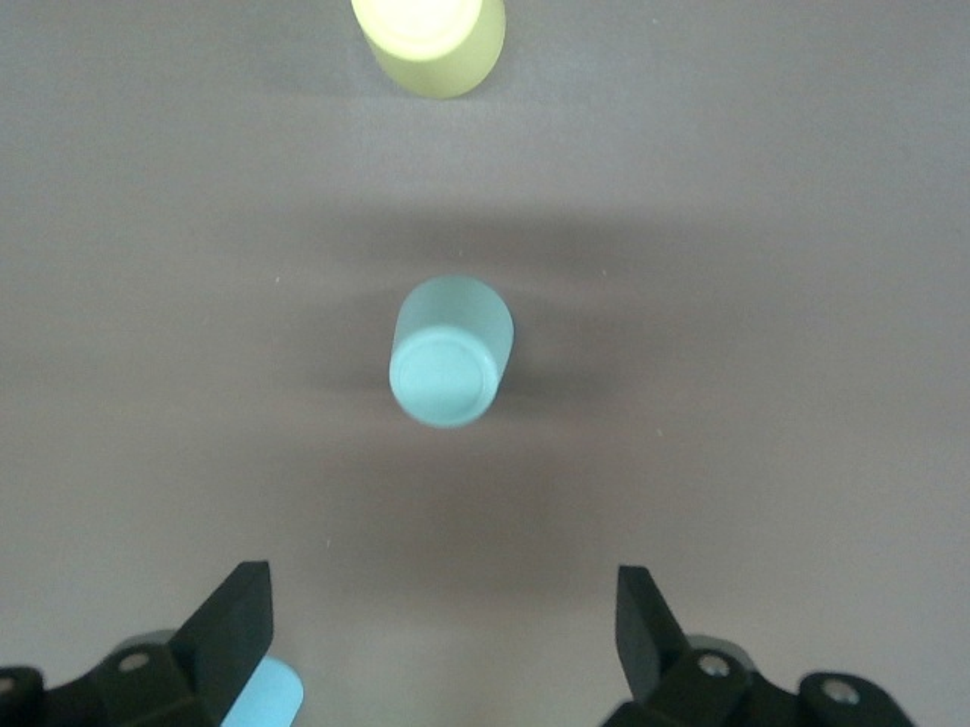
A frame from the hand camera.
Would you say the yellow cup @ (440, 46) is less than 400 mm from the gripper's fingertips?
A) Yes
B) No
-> A
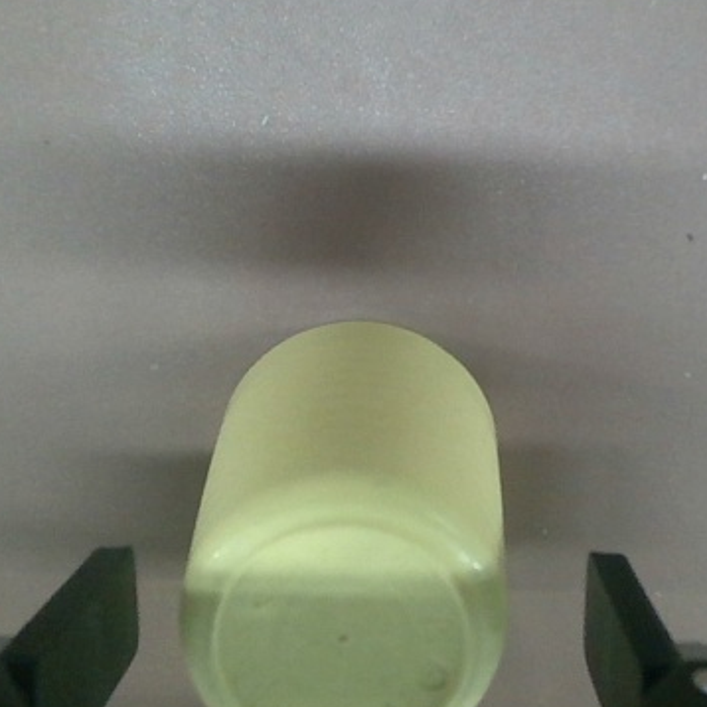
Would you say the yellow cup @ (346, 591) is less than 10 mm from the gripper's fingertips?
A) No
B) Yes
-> A
